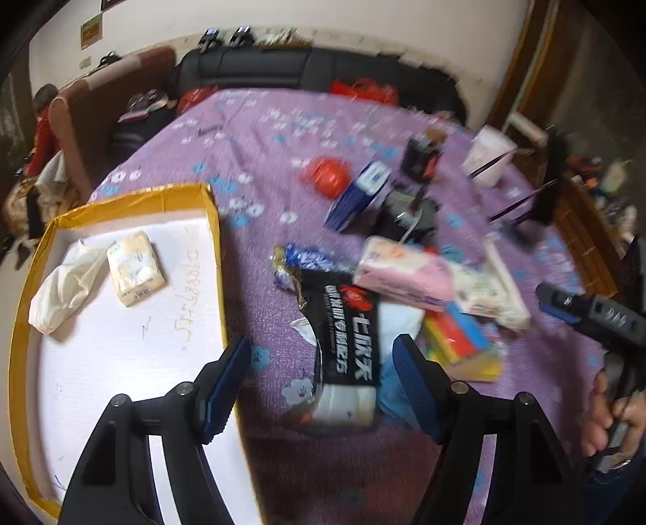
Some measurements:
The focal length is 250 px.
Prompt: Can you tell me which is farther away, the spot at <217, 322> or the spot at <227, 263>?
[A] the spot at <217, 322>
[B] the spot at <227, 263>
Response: B

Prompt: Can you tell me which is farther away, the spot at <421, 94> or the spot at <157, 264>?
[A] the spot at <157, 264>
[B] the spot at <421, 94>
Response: B

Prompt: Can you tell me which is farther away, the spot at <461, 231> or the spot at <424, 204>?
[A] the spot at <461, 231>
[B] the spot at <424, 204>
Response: A

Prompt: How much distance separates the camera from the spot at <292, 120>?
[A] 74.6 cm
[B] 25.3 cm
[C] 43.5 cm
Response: C

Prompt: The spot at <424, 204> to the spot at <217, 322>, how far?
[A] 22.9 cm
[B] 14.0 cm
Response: A

